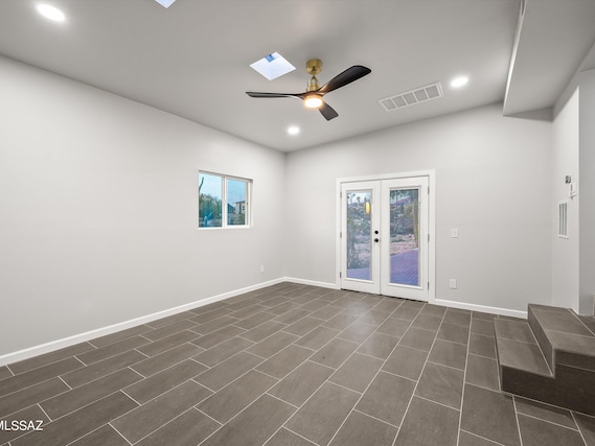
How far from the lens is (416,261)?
432 centimetres

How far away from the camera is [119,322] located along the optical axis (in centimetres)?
312

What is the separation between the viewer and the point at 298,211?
5.66 meters

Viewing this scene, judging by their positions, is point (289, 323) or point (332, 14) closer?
point (332, 14)

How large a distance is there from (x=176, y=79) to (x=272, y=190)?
2.93 metres

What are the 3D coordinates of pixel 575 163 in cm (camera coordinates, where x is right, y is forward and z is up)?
(265, 266, 57)

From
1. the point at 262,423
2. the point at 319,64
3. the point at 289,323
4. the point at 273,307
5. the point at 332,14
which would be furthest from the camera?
the point at 273,307

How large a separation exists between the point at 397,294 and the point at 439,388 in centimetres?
247

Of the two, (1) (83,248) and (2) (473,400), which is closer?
(2) (473,400)

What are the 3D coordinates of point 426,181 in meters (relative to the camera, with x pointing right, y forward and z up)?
(1.99, 4.23, 0.65)

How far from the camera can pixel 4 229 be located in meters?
2.33

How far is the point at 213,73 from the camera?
277cm

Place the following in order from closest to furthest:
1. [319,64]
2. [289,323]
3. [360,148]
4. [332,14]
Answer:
[332,14], [319,64], [289,323], [360,148]

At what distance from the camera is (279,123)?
4.17 meters

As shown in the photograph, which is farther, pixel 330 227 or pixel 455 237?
pixel 330 227

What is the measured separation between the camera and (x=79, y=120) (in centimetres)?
281

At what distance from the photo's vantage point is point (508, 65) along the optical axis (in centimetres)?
276

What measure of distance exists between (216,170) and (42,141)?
2.19 metres

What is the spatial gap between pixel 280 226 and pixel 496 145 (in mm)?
3836

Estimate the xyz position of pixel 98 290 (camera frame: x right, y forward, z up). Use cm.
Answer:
(-227, 294, -78)

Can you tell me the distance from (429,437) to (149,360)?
2.33 m

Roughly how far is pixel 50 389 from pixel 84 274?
1.19m

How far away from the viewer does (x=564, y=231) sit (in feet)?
9.85
